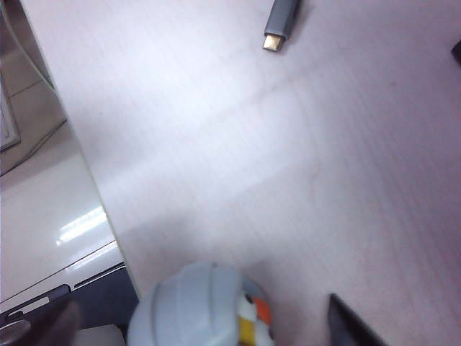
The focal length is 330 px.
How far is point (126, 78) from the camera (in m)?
0.167
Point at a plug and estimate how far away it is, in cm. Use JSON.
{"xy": [276, 29], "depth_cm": 15.8}
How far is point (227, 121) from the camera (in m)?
0.154
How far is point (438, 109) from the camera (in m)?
0.143
